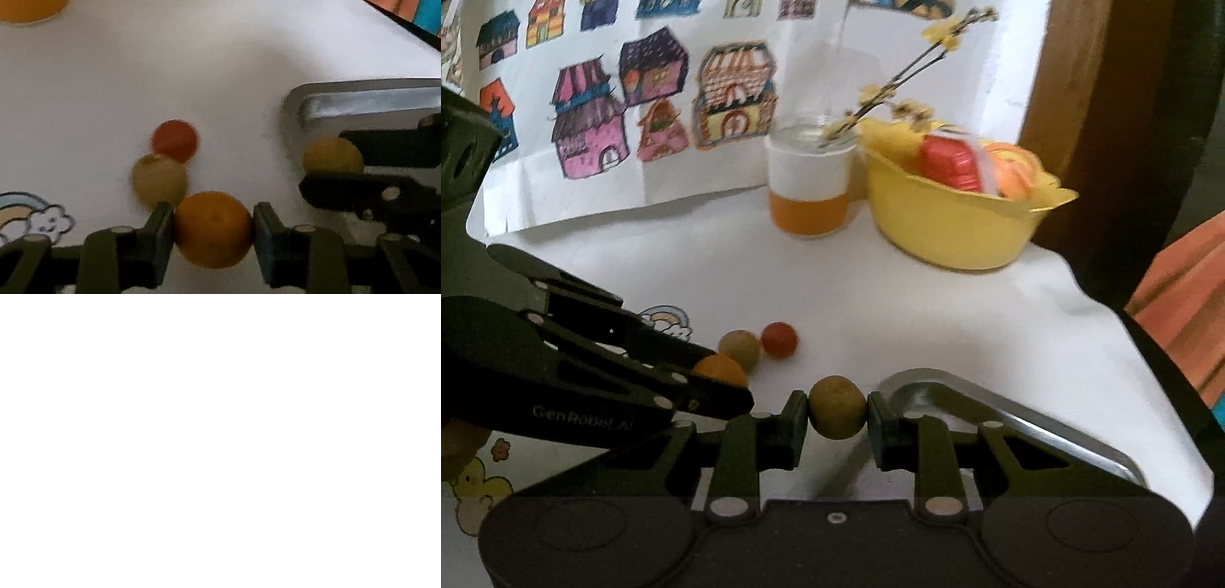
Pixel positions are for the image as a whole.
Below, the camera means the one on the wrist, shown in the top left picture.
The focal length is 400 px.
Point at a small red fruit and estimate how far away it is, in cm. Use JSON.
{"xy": [176, 139], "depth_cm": 20.1}
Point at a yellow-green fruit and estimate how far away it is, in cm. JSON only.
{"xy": [159, 179], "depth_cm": 17.7}
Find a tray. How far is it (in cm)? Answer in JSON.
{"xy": [371, 98], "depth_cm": 28.1}
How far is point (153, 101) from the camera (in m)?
0.240
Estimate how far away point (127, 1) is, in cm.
30.4
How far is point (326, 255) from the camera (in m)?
0.089
